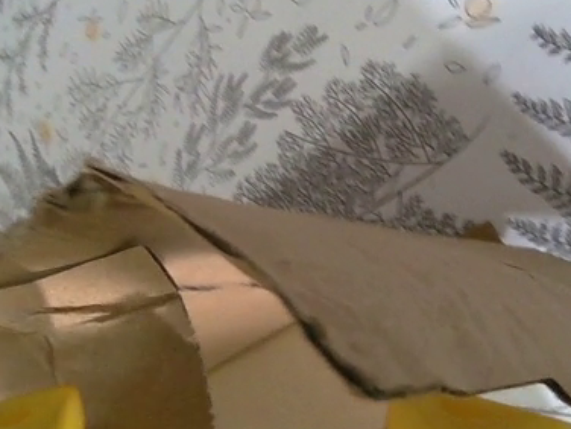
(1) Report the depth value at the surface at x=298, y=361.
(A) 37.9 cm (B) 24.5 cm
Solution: (B) 24.5 cm
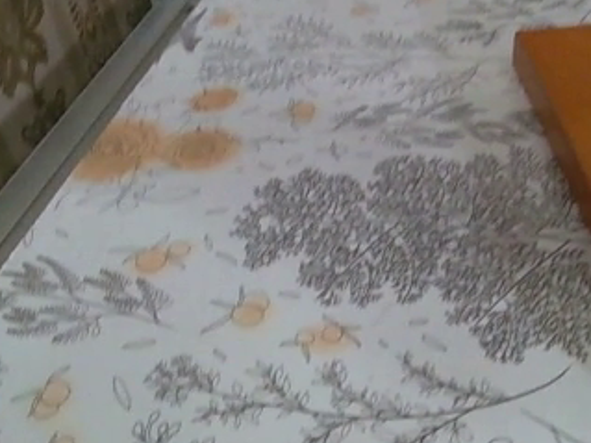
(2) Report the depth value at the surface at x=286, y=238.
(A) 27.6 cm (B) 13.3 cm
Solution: (A) 27.6 cm
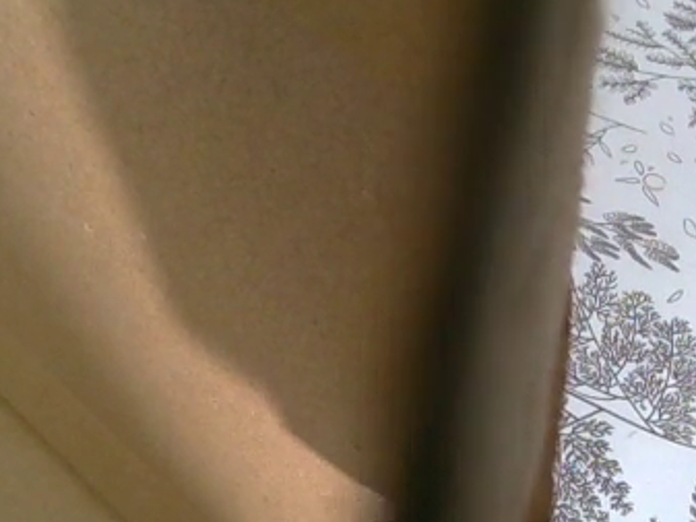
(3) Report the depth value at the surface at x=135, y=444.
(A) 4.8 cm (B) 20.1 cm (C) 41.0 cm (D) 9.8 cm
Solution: (B) 20.1 cm
